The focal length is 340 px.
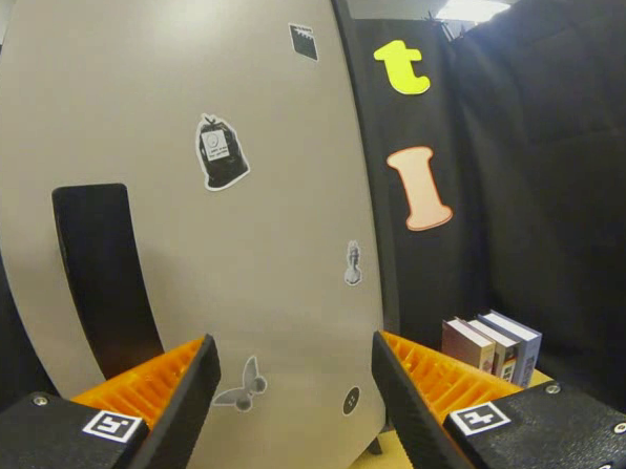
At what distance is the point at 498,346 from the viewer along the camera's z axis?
0.51 m

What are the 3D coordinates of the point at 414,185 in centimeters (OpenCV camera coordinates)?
(35.3, -18.9, 114.6)

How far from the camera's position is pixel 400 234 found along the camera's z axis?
1.13 meters

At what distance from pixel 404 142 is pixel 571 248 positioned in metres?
0.71

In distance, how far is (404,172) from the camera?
114.5 centimetres

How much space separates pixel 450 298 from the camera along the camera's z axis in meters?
1.14

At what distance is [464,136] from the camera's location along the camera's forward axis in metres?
1.19

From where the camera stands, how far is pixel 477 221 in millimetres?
1169

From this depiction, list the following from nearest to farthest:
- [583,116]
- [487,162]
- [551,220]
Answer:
[583,116]
[551,220]
[487,162]

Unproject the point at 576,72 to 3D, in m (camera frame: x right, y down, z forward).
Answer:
(0.790, -0.502, 0.674)

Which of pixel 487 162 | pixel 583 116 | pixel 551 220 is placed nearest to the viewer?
pixel 583 116

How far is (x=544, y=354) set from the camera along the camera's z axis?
3.002ft

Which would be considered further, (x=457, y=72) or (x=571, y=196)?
(x=457, y=72)

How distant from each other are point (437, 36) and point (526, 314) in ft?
4.43

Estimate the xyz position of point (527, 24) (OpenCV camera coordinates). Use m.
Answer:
(0.749, -0.770, 0.773)

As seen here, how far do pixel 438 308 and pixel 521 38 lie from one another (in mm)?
1125

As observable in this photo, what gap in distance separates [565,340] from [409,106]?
1.11m

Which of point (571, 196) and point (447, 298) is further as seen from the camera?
point (447, 298)

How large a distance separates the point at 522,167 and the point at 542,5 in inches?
25.74

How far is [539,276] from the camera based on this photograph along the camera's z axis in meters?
0.96

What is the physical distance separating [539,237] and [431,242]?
0.38 m

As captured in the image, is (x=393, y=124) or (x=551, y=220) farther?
(x=393, y=124)

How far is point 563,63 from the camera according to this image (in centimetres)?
70.5
